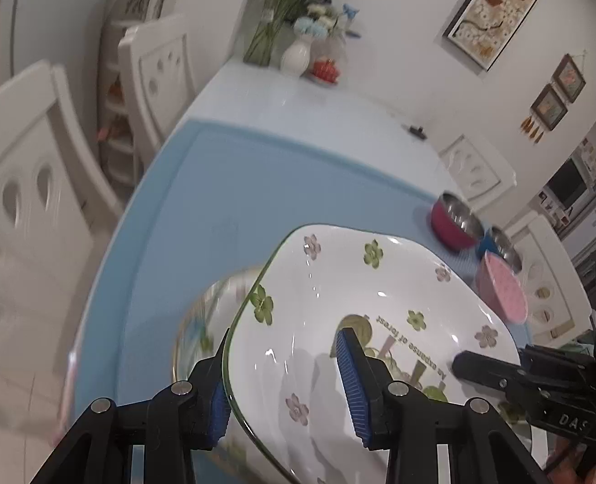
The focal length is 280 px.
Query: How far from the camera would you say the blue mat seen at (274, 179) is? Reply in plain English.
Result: Depth: 14.9 inches.
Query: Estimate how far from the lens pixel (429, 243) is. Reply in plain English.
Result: 17.0 inches, roughly.
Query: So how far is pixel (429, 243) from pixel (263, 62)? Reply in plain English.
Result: Best guess: 29.7 inches.
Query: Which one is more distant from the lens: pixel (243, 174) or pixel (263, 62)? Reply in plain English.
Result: Pixel (263, 62), it's more distant.
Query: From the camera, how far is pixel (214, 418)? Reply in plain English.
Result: Depth: 2.6 inches.
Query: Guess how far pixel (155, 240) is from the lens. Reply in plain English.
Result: It's about 9.8 inches away.
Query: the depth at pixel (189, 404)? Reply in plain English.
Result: Pixel (189, 404) sits about 2.6 inches away.
